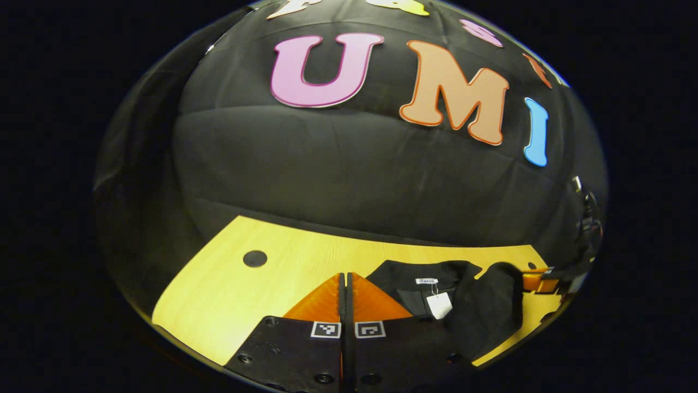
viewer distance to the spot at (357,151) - 0.381m
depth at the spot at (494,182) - 0.379m
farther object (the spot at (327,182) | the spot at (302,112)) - the spot at (327,182)
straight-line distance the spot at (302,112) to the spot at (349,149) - 0.150m
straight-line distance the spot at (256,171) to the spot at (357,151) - 0.272m
